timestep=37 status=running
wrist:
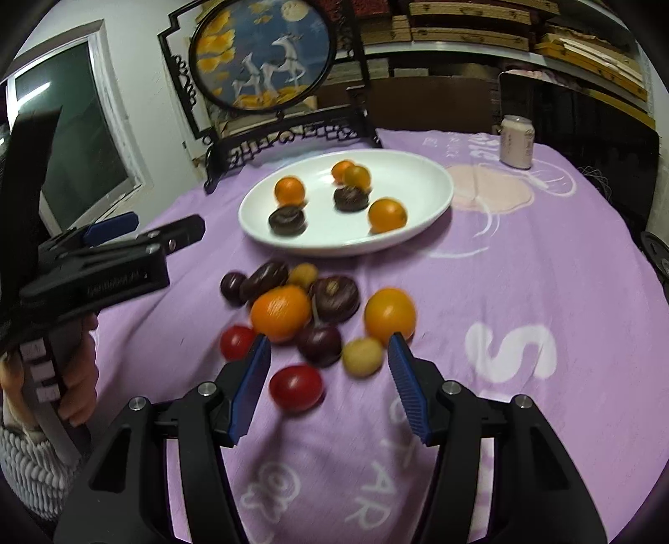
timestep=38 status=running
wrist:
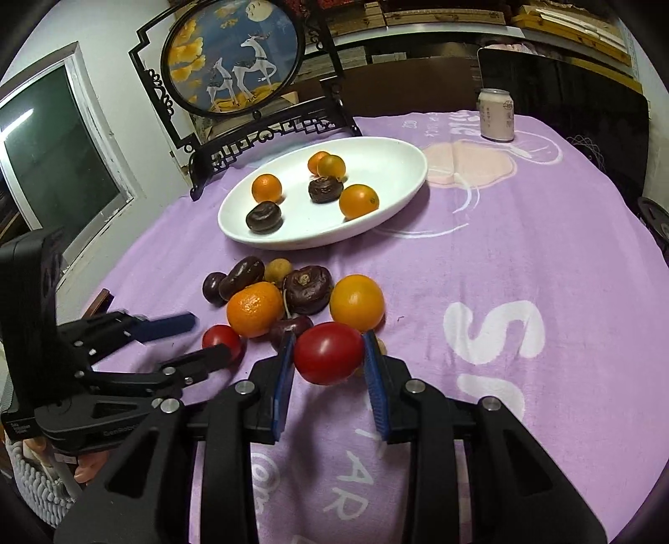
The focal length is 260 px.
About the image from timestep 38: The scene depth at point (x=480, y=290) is 16.0 cm.
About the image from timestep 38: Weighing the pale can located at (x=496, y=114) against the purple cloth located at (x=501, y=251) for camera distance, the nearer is the purple cloth.
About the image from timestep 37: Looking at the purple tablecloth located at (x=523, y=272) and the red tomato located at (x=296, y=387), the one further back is the purple tablecloth.
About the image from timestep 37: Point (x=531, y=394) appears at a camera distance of 10.9 cm.
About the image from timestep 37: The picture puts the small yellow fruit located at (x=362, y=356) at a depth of 14.5 cm.
